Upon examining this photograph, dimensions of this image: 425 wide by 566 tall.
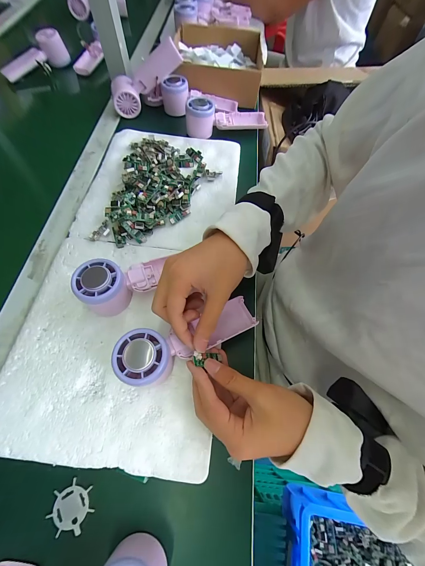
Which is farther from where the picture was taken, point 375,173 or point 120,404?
point 120,404

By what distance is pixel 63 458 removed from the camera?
0.245m

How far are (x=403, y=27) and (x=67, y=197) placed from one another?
2.651 m

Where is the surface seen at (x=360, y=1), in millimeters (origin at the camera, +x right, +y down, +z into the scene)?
(401, -765, 657)

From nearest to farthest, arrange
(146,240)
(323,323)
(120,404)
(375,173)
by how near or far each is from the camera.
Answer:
(375,173), (120,404), (323,323), (146,240)

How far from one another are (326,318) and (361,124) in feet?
0.727

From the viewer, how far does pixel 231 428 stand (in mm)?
222

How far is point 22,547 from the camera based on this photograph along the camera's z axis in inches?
8.82

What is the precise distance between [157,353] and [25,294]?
0.743ft

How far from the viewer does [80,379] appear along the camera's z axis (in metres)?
0.280

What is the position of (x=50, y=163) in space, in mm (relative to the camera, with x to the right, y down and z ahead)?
(-557, -412, 831)

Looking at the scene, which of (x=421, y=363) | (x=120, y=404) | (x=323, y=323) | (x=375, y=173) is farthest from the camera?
(x=323, y=323)

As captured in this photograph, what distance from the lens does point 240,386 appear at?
0.783 feet

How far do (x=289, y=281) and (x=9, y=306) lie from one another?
16.09 inches

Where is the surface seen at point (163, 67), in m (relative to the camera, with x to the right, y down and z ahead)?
(-0.096, -0.428, 0.481)

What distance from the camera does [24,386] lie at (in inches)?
10.71

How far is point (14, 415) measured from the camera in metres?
0.258

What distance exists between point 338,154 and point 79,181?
409mm

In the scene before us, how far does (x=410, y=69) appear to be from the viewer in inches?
8.77

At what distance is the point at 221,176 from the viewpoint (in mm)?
433

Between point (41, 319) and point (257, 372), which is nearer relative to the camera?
point (41, 319)

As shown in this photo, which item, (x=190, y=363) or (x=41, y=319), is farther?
(x=41, y=319)

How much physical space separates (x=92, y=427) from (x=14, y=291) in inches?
8.58
